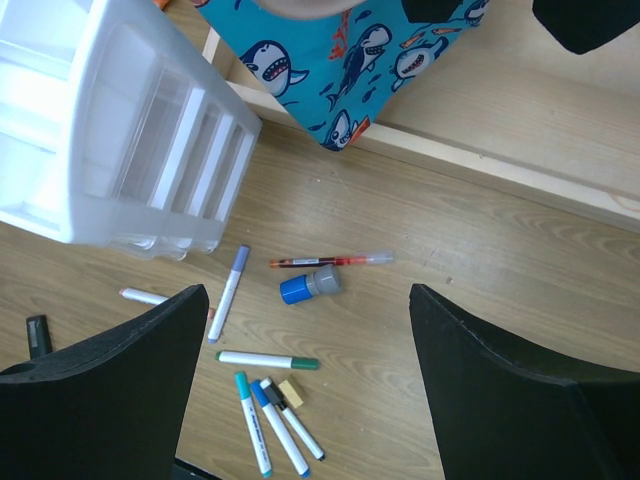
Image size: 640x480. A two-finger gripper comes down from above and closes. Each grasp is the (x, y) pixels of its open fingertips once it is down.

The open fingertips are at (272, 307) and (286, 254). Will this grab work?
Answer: No

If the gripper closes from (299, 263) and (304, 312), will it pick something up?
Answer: Yes

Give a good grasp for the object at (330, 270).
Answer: [[305, 264], [318, 304]]

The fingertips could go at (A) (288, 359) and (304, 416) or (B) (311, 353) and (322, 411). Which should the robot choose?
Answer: A

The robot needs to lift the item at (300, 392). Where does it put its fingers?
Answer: [[282, 397], [306, 380]]

